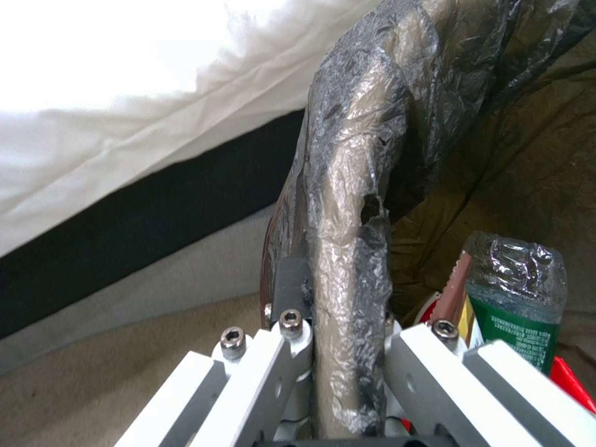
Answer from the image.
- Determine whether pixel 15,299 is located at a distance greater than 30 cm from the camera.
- Yep
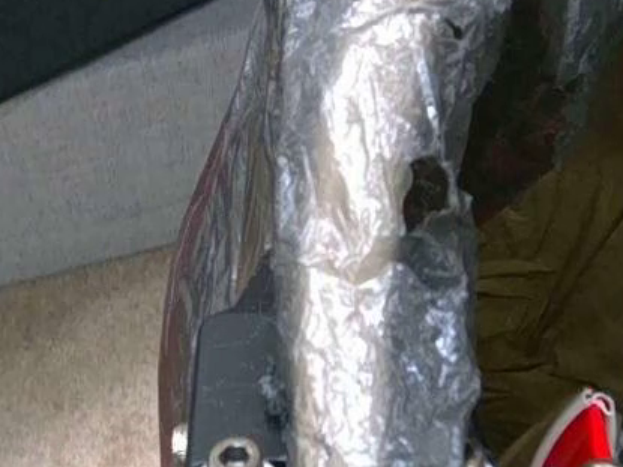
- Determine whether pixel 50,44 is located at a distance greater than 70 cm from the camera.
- Nope
